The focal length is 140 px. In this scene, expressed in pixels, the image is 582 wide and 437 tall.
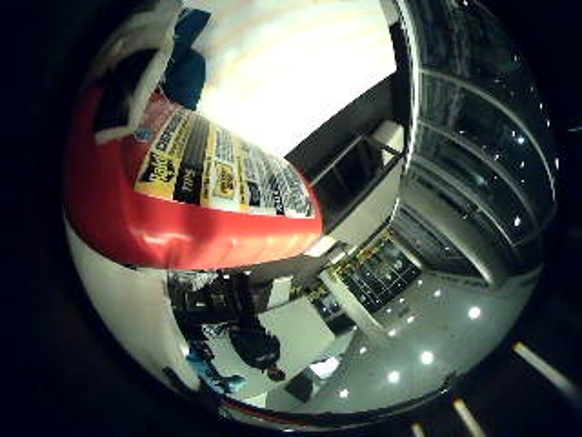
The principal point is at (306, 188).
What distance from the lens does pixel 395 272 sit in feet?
14.268

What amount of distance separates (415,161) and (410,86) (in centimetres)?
194.8

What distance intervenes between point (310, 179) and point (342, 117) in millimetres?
728

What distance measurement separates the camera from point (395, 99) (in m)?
1.534

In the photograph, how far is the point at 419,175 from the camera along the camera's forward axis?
9.661 ft

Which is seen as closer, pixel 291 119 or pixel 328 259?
pixel 291 119

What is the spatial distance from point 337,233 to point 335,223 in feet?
0.501

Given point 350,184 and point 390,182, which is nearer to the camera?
point 390,182

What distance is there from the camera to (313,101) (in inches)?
14.29

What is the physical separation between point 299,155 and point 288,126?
2.874 feet

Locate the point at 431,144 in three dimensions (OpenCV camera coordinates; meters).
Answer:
(2.677, -0.793, 2.256)

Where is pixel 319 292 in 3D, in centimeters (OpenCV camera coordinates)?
(38.4, 418.3, 423.7)

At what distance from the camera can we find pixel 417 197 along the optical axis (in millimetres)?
2776

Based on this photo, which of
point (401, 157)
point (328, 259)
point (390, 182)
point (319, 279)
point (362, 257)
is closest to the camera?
point (401, 157)

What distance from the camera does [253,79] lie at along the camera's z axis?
249mm

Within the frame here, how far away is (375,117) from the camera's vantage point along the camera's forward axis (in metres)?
1.561

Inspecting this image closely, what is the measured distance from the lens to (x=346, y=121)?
1.329 m

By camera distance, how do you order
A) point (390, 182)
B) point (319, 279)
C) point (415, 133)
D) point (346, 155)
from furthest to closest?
point (319, 279) → point (415, 133) → point (346, 155) → point (390, 182)

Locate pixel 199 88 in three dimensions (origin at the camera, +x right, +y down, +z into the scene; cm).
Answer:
(-20.2, -17.1, 17.2)

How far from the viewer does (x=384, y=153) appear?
150.9cm

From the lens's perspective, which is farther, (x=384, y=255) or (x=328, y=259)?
(x=384, y=255)

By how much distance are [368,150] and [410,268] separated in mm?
5573

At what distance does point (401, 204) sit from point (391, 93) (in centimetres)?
355.6
